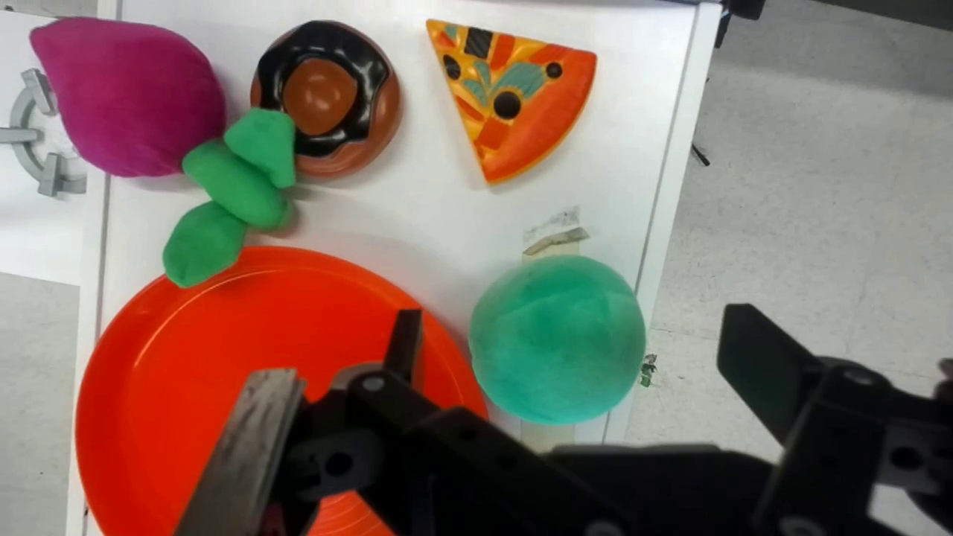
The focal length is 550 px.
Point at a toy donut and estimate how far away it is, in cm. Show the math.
Pixel: (380, 119)
Endpoints: (285, 33), (374, 158)
Size in the image = √((374 − 285)² + (158 − 33)²) = 153 px
Actual size ≈ 5.7 cm
Depth = focal length × actual size ÷ size in the image = 550 × 5.7 ÷ 153 = 20.5 cm
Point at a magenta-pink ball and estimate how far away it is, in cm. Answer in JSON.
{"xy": [134, 97], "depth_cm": 19.8}
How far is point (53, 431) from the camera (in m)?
1.215
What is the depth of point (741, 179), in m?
1.029
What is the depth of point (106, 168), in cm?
21.8
